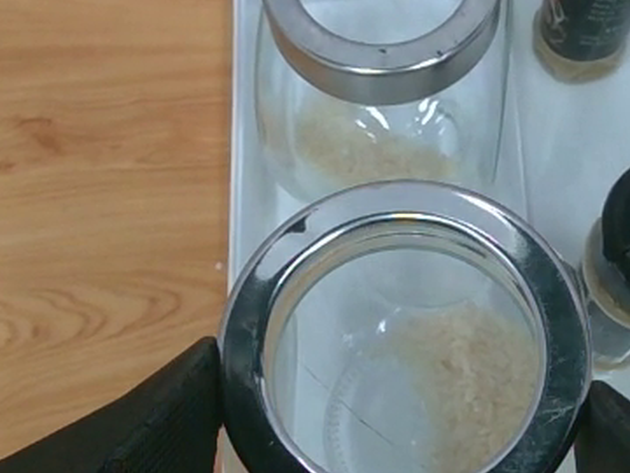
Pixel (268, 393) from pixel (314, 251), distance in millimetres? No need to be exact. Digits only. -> 27
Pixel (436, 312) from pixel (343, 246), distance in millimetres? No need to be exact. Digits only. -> 22
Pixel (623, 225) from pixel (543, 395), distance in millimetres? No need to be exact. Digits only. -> 74
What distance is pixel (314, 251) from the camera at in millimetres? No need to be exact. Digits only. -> 141
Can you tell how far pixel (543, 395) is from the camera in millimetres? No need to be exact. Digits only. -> 123
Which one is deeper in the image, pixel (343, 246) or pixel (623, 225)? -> pixel (623, 225)
